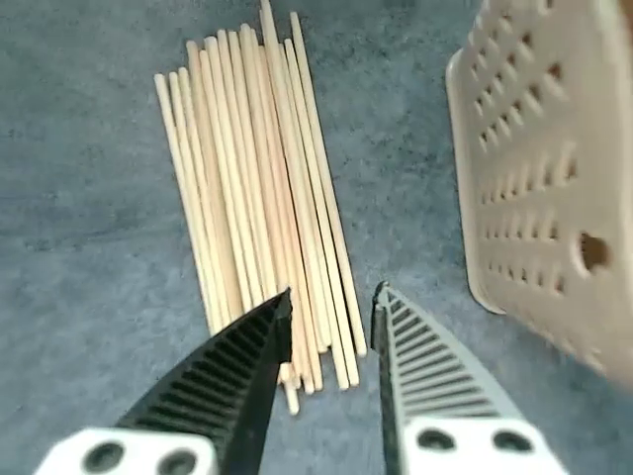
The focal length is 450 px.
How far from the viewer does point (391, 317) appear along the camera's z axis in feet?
0.362

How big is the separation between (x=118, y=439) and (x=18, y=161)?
10.09 inches

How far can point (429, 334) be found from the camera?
104 mm

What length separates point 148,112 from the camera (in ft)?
0.856

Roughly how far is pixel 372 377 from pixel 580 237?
151 millimetres

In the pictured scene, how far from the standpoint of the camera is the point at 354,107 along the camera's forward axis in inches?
9.74

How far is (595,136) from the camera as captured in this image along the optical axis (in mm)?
105

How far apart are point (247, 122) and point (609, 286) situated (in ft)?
0.644

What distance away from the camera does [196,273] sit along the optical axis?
25.6cm

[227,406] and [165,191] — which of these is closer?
[227,406]

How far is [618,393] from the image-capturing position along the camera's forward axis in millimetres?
228

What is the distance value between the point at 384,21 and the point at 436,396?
8.66 inches

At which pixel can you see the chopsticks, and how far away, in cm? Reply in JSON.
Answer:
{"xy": [259, 169], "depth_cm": 25.2}

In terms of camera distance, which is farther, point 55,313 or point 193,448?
point 55,313

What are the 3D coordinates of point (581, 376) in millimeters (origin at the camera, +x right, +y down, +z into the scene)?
(136, 72, 231)

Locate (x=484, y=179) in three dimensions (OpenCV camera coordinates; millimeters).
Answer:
(76, -26, 202)

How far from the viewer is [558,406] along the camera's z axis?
0.232 meters

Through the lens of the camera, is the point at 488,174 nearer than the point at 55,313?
Yes
